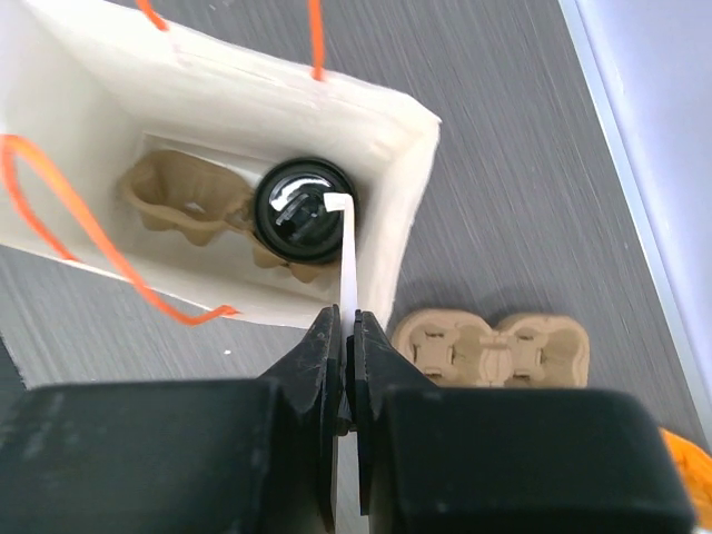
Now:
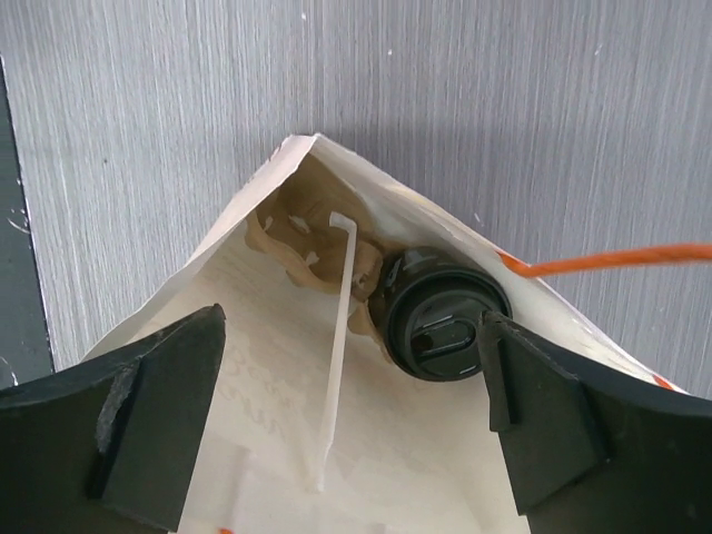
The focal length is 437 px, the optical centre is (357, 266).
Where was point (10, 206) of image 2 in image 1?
out of view
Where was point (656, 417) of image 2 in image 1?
on the gripper
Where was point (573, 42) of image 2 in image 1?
out of view
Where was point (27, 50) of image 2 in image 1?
out of view
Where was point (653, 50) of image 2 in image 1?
out of view
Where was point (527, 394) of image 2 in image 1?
on the gripper
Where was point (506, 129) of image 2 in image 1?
hidden
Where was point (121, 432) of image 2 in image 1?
on the gripper
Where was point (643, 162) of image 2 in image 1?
[447, 59]
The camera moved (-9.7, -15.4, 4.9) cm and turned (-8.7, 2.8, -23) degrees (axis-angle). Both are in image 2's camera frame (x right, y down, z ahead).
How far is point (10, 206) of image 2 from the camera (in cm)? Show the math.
Match in image 1: out of view, so can't triangulate
Depth ≈ 33.5 cm
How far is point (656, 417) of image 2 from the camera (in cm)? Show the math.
Match in image 1: it moves with the camera, so can't triangulate
Depth ≈ 6.0 cm
